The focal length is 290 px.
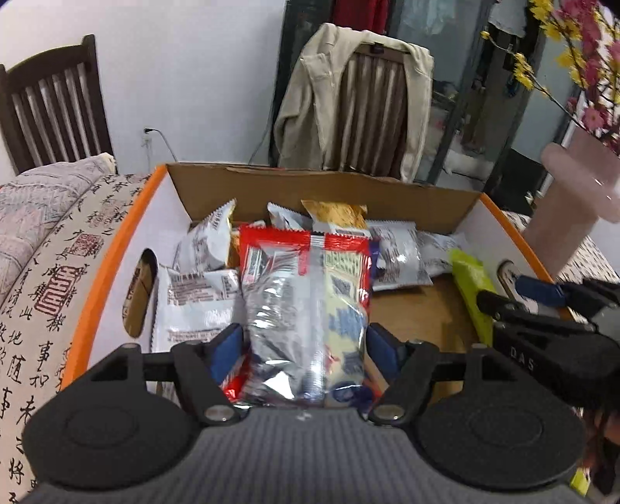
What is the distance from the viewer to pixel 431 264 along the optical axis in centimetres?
25.3

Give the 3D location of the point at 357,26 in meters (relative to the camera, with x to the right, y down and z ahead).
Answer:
(0.183, -0.828, 0.782)

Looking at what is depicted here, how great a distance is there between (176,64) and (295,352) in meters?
1.56

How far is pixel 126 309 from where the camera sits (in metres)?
0.14

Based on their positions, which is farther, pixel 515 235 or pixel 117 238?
pixel 515 235

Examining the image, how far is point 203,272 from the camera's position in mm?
179

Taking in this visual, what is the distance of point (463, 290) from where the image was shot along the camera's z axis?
0.23 m

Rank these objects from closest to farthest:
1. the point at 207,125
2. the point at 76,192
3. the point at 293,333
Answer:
the point at 293,333 < the point at 76,192 < the point at 207,125

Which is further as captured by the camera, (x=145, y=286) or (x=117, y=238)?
(x=145, y=286)

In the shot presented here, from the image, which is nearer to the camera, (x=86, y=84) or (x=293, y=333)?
(x=293, y=333)

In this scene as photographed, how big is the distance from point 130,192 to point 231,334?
0.27m

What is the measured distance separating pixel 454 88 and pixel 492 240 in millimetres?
1855

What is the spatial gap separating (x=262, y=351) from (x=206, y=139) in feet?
5.15

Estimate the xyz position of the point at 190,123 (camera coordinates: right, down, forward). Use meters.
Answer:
(-0.624, -0.720, 1.353)

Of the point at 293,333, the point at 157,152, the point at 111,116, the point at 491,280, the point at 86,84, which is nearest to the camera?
the point at 293,333

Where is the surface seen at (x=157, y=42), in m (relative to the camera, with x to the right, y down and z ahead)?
(-0.669, -0.972, 0.907)

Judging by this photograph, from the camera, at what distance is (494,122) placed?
243.4 cm

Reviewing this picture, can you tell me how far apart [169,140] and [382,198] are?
150.0cm

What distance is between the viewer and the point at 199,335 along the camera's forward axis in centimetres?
16.0

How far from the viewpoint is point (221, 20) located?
3.324 ft

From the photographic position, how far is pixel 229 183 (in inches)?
9.28

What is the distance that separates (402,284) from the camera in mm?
226

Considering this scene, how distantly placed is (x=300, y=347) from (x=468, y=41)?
2027 millimetres
